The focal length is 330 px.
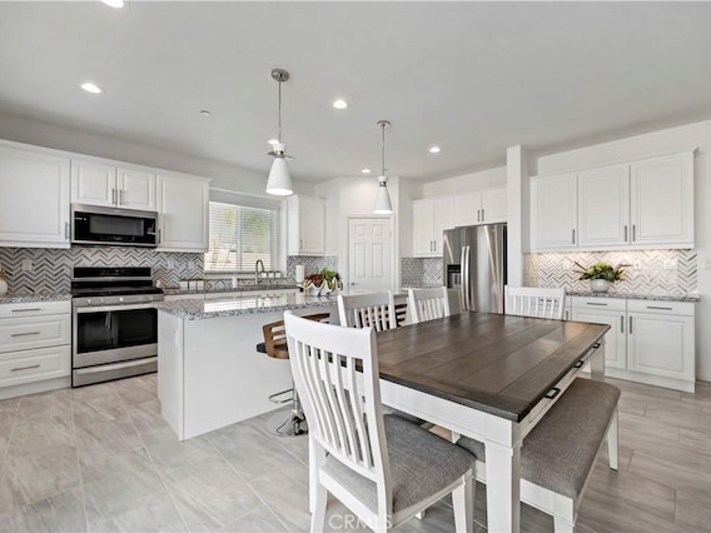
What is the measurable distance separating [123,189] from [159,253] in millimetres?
863

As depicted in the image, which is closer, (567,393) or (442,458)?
(442,458)

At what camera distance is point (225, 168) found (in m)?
4.90

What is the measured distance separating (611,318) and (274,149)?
3.63 metres

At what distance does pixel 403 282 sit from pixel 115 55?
13.7 ft

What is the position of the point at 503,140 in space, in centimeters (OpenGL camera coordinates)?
(170, 144, -375)

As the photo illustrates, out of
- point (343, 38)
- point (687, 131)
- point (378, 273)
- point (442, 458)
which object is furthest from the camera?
point (378, 273)

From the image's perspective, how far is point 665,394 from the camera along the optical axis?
2913 mm

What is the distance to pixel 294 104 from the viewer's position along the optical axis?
9.80 feet

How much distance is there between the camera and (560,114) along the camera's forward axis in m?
3.07

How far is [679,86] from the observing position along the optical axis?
2565mm

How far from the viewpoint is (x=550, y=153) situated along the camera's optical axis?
13.5 ft

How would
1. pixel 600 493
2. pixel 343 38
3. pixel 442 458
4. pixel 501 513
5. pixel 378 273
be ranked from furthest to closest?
pixel 378 273, pixel 343 38, pixel 600 493, pixel 442 458, pixel 501 513

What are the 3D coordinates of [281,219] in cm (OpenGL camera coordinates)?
(-123, 78, -560)

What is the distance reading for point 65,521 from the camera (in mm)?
1585

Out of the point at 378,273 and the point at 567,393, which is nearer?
the point at 567,393

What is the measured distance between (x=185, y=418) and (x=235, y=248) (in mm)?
3238

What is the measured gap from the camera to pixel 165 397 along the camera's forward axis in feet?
8.51

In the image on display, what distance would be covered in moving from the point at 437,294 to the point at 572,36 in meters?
1.89

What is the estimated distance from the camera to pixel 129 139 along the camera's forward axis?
393 centimetres

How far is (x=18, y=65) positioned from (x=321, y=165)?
3022 mm

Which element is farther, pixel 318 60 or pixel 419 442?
pixel 318 60

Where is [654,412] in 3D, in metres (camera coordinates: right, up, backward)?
(2.37, -1.16, -2.56)
